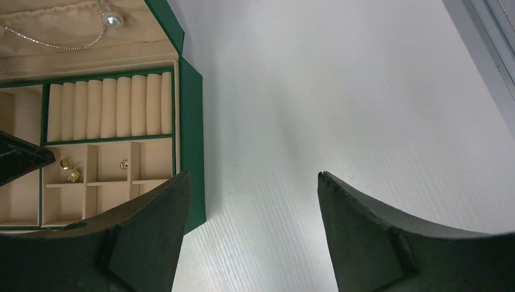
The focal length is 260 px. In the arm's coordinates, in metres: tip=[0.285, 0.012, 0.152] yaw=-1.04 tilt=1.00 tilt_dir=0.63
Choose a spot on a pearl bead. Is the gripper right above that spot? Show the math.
Pearl bead: pixel (113, 20)
Where the gripper would land: (275, 175)
Offset right in the picture ≈ -0.128 m
Offset up in the picture ≈ 0.132 m
Picture right, in the arm's axes = (cos(yaw), sin(yaw)) = (cos(-1.04), sin(-1.04)) = (0.506, -0.862)
Picture up, in the arm's axes = (-sin(yaw), cos(yaw)) = (0.862, 0.506)
Move = offset right * picture right + offset up * picture up = -0.128 * (0.506, -0.862) + 0.132 * (0.862, 0.506) = (0.049, 0.177) m
New position = tip + move = (0.285, 0.012) + (0.049, 0.177) = (0.334, 0.189) m
Distance to move = sqrt(0.049^2 + 0.177^2) = 0.184 m
Lined up (within 0.02 m)? 0.184 >= 0.02, so no
